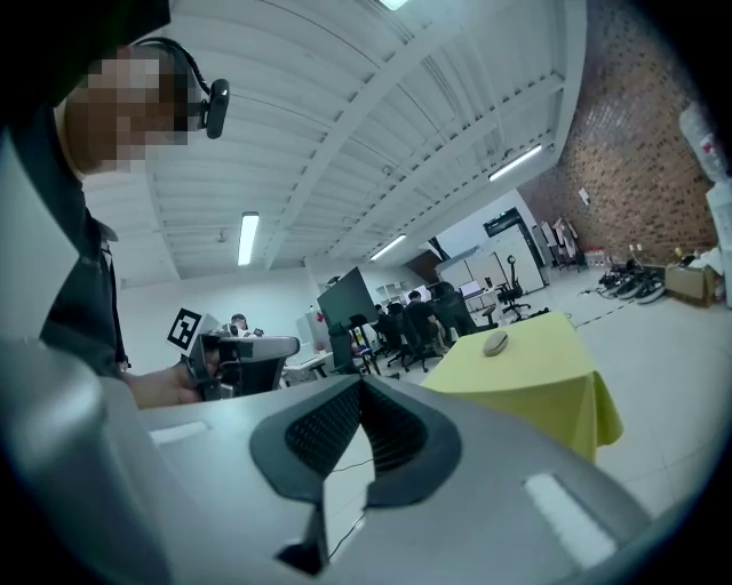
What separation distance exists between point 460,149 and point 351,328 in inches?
121.18

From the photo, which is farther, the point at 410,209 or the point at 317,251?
the point at 317,251

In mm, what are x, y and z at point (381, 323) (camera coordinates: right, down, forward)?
(309, 616, 3125)

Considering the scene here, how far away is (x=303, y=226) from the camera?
2.867 meters

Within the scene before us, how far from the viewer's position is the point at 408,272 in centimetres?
571.2

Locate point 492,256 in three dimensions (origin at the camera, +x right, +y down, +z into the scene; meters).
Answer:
(3.549, -0.948, 4.110)

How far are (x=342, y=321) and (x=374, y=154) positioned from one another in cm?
238.2

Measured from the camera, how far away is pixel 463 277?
466.6cm

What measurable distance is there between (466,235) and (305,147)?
514.5 centimetres

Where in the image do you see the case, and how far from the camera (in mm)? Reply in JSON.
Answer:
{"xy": [494, 344], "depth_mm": 590}

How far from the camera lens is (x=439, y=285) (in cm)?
170.8

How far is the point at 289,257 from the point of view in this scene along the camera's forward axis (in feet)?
12.195

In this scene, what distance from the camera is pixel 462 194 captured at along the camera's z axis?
3269 millimetres

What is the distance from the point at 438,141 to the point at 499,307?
270.5cm

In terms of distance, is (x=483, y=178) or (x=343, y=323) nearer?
(x=343, y=323)

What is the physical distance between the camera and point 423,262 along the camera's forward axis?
4916 mm

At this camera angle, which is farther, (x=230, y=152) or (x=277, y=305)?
(x=277, y=305)

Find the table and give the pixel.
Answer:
(538,383)

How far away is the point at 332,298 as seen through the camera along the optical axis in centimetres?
261.6
